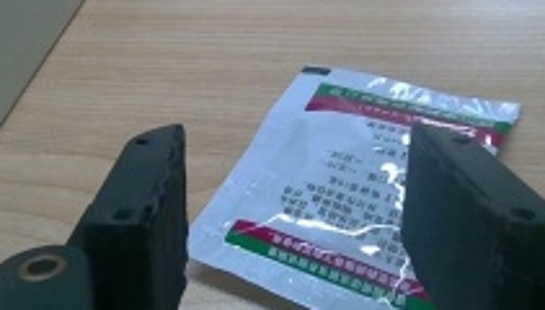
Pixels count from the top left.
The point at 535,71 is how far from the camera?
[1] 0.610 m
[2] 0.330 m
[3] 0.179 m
3
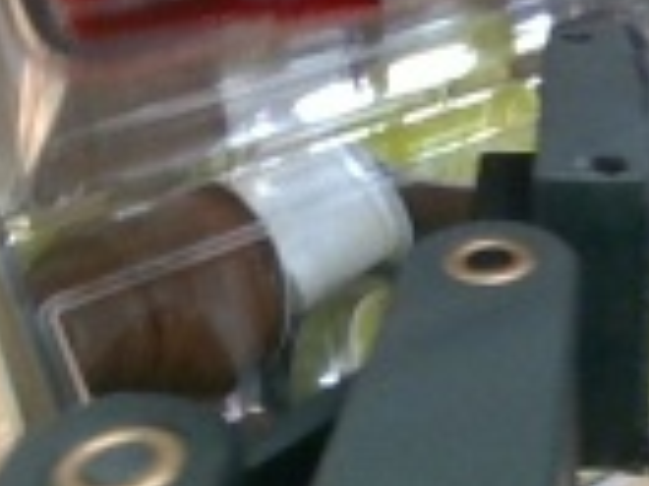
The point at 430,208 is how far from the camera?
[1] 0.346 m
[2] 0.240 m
2
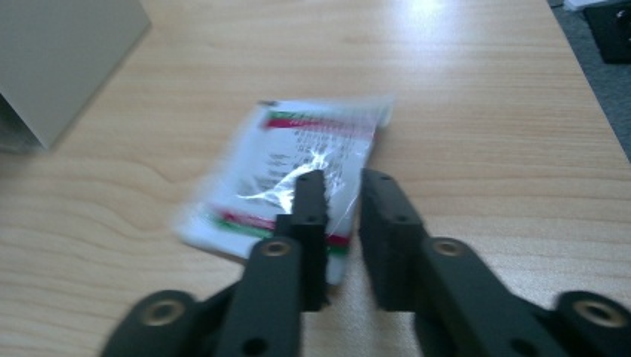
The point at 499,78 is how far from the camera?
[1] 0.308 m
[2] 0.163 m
2
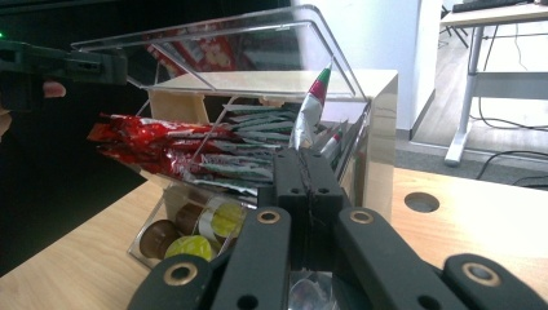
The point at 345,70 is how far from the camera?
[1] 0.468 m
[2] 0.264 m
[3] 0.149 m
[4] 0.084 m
3
